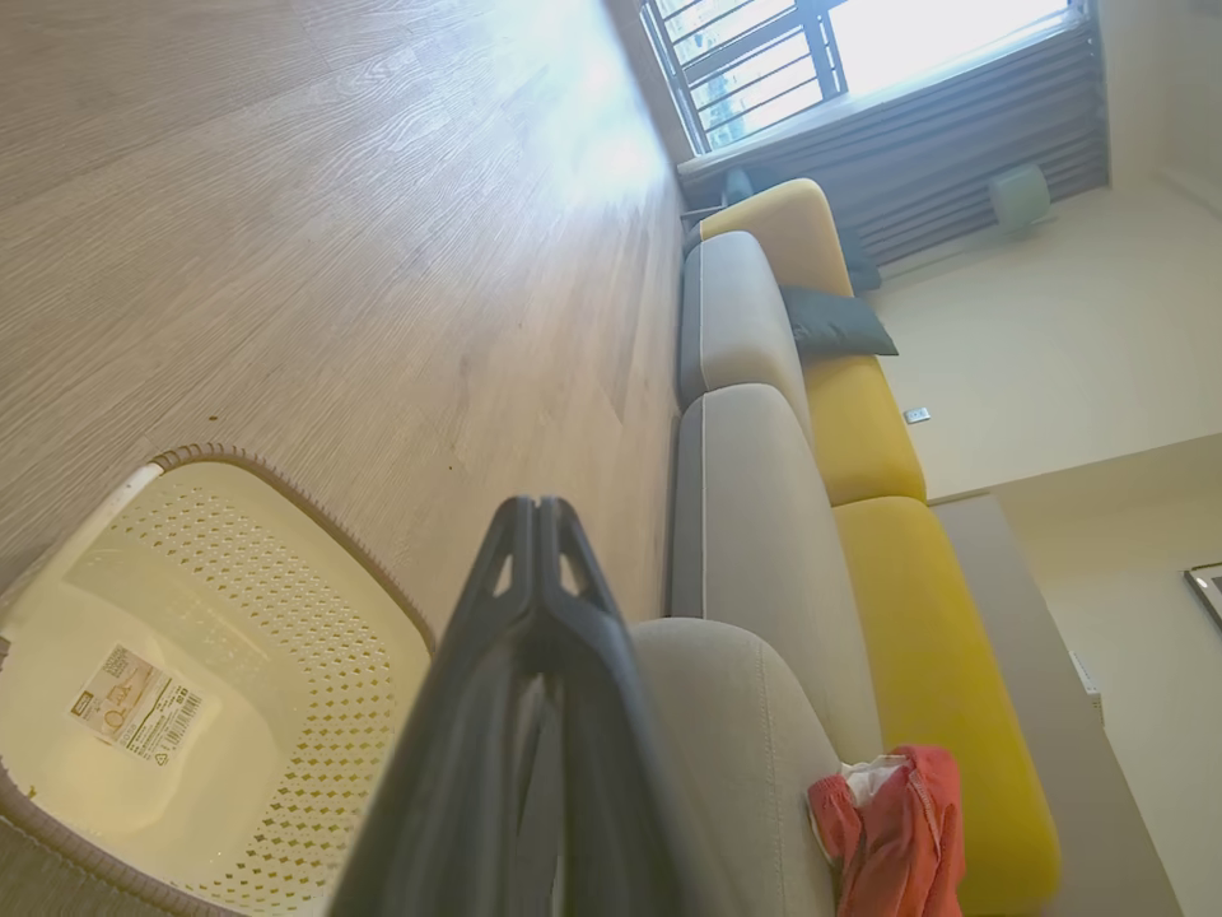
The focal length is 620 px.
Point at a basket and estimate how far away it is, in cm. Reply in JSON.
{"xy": [176, 689], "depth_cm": 46.6}
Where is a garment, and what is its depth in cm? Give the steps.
Pixel: (882, 806)
Opposite edges: (818, 838), (962, 829)
Apparent span = √((962 − 818)² + (838 − 829)²) = 144 px
Physical span ≈ 13.1 cm
Depth = focal length × physical span ÷ apparent span = 620 × 13.1 ÷ 144 = 56.4 cm
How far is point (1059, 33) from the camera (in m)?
2.823
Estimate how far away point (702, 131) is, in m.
3.680
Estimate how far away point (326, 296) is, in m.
0.753
